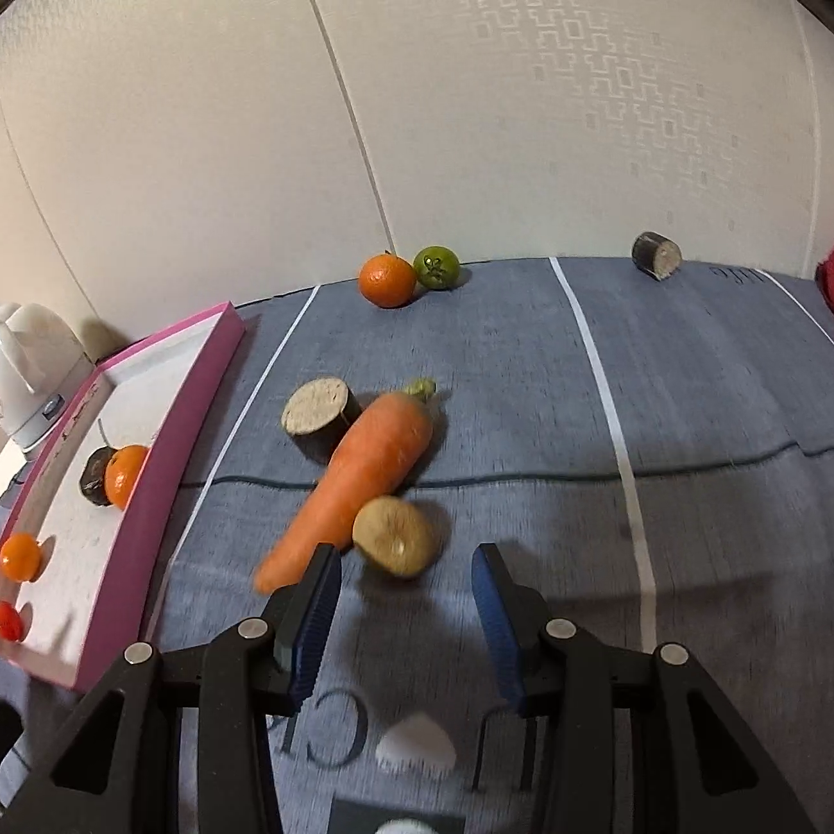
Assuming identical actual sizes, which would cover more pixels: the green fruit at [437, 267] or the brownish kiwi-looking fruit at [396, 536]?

The brownish kiwi-looking fruit.

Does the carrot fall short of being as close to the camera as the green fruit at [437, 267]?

No.

